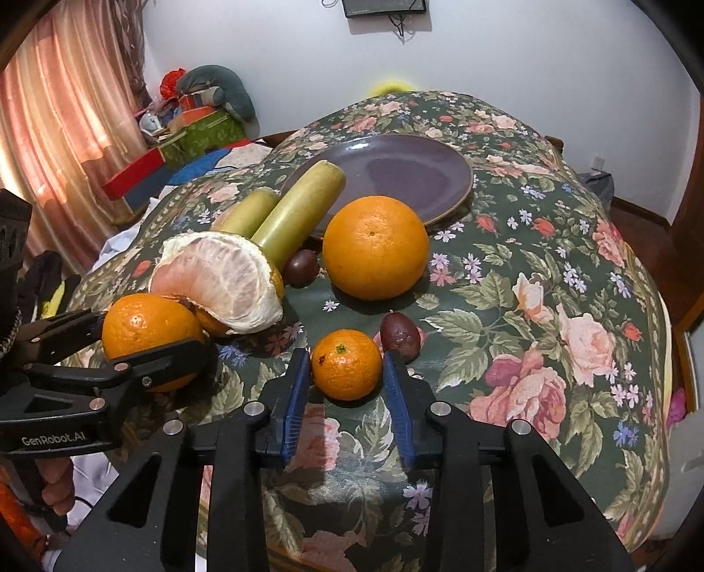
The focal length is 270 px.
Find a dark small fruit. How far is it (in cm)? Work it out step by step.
Position in the image: (399, 332)
Edge pixels: (380, 324), (420, 347)
Span in pixels = sqrt((420 - 380)^2 + (347 - 324)^2) = 46 px
True span: about 2.3 cm
Depth = focal length * true span / span in pixels = 270 * 2.3 / 46 = 13.5 cm
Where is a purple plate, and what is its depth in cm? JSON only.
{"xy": [414, 169], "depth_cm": 25.8}
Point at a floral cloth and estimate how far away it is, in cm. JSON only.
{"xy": [536, 312], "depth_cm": 14.0}
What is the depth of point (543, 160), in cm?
33.5
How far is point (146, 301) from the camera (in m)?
0.120
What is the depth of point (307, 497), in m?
0.088
